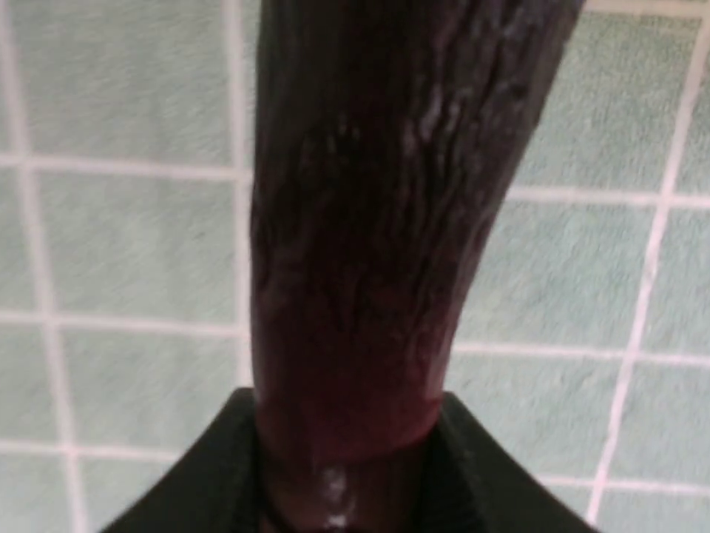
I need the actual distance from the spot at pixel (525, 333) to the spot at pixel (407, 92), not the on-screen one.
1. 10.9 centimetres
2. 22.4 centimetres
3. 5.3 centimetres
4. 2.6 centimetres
1. 10.9 centimetres
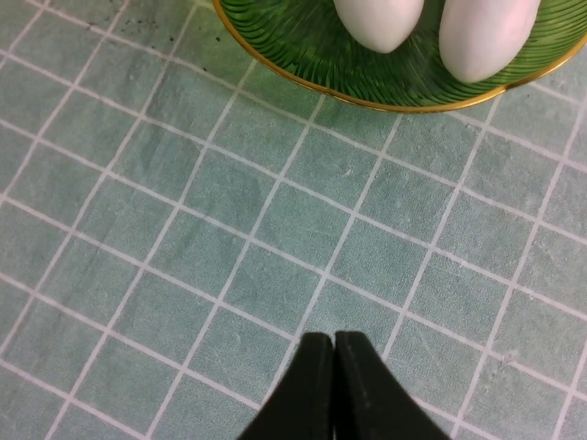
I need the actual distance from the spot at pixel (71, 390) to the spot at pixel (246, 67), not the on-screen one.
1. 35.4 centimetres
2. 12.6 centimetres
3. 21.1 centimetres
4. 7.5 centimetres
3. 21.1 centimetres
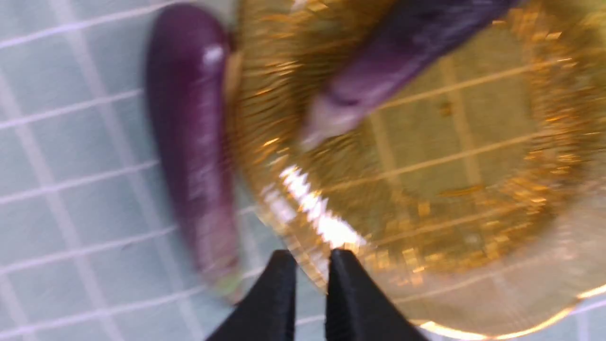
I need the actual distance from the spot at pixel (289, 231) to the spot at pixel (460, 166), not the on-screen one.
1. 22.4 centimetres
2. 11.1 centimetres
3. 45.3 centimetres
2. 11.1 centimetres
